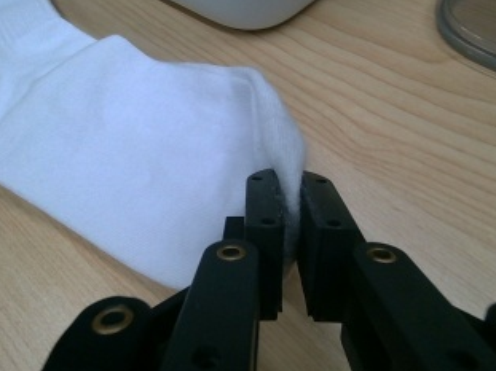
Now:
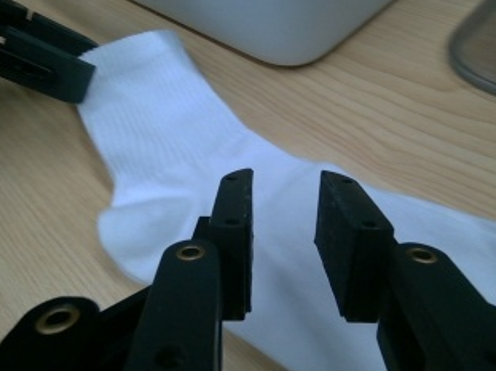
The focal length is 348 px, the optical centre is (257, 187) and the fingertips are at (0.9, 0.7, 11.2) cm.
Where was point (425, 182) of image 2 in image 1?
[407, 172]
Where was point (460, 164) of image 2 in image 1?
[449, 151]
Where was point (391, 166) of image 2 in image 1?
[368, 153]
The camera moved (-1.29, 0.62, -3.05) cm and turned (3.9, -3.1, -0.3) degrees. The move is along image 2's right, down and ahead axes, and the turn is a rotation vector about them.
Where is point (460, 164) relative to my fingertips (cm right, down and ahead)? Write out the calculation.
Match in image 1: (449, 151)
Lens distortion: small
With the camera's turn undone = (449, 151) rotated by (-3.9, 3.1, 0.3) degrees = (473, 175)
Parallax in x = 473 − 460 = 13 px
Pixels from centre = 473 − 257 = 216 px
Depth = (focal length × move right − pixels from centre × move ahead) / parallax = (348 × (-1.29) − 216 × (-3.05)) / 13 = (-448.92 − (-658.8)) / 13 = 209.88 / 13 = 16.1 cm
Right of the camera = (x − centre x) × depth / focal length = (460 − 257) × 16.1 / 348 = 9.4 cm
Down from the camera = (y − centre y) × depth / focal length = (164 − 187) × 16.1 / 348 = -1.1 cm
Offset = (right, down, depth) − fingertips = (9.4, -1.1, 16.1) − (0.9, 0.7, 11.2) = (8.5, -1.8, 4.9) cm
Between the fingers? no
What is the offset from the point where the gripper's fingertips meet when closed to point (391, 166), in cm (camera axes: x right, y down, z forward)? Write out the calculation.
Match in image 1: (368, 153)
Lens distortion: small
With the camera's turn undone = (368, 153) rotated by (-3.9, 3.1, 0.3) degrees = (389, 177)
Parallax in y = 177 − 166 = 11 px
Pixels from centre = 177 − 187 = -10 px
Depth = (focal length × move down − pixels from centre × move ahead) / parallax = (348 × 0.62 − (-10) × (-3.05)) / 11 = (215.76 − 30.5) / 11 = 185.26 / 11 = 16.8 cm
Right of the camera = (x − centre x) × depth / focal length = (391 − 257) × 16.8 / 348 = 6.5 cm
Down from the camera = (y − centre y) × depth / focal length = (166 − 187) × 16.8 / 348 = -1.0 cm
Offset = (right, down, depth) − fingertips = (6.5, -1.0, 16.8) − (0.9, 0.7, 11.2) = (5.6, -1.7, 5.6) cm
Between the fingers? no
